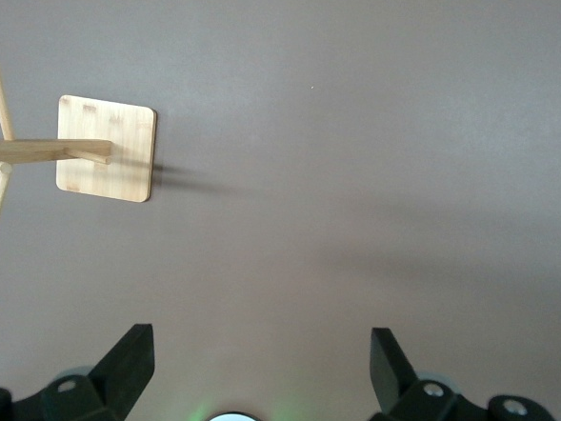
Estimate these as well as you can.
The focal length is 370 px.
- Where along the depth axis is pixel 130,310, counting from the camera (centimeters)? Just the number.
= 68.4
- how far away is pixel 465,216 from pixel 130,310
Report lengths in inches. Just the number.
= 24.5
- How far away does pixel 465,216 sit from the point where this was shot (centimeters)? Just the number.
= 62.5
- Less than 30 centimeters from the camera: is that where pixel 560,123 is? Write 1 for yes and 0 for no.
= 0
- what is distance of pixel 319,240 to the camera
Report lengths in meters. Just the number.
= 0.643
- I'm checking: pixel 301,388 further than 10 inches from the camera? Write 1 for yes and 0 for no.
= 1
